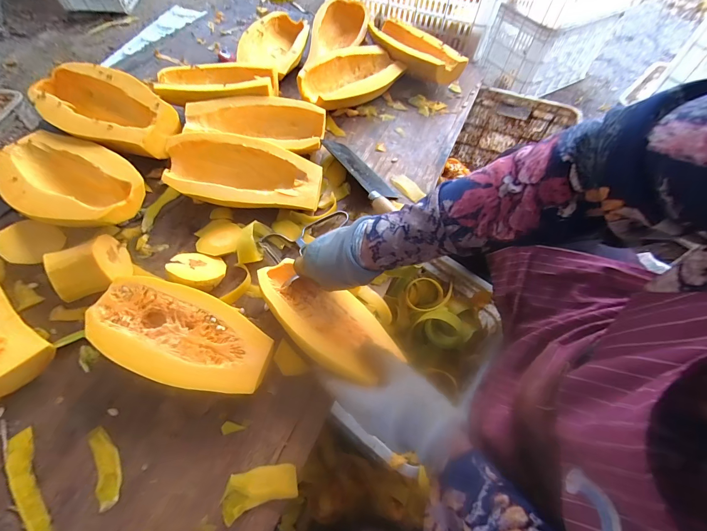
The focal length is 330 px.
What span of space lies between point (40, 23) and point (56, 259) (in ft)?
6.28

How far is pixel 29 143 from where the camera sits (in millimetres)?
543

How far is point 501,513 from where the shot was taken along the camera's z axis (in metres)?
0.27

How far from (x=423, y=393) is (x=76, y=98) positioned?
0.84 metres

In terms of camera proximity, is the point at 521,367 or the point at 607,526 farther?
the point at 521,367

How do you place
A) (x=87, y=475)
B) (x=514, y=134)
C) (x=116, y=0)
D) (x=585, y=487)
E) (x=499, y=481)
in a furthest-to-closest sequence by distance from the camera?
(x=116, y=0)
(x=514, y=134)
(x=87, y=475)
(x=499, y=481)
(x=585, y=487)

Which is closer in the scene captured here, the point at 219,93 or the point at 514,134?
the point at 219,93

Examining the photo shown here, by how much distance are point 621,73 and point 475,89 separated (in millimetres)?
1444

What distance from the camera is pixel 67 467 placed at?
1.154ft

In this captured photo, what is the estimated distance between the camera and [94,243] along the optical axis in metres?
0.43

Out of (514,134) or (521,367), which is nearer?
(521,367)

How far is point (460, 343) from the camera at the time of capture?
596mm

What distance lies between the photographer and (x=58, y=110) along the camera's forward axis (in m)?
0.56

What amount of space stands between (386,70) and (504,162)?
1.824 ft

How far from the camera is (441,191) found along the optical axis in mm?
327

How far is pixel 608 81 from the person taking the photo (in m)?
1.58

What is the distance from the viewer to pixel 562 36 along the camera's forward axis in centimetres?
119.3

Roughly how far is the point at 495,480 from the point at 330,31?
974mm

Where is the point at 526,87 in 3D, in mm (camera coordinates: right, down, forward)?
(717, -740, 1352)

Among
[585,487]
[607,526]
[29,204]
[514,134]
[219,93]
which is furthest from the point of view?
[514,134]

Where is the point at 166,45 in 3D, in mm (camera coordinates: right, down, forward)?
(-468, -550, 814)

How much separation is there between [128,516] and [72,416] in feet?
0.44

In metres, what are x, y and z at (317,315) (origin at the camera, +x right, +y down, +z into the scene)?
(-0.046, 0.064, 0.422)
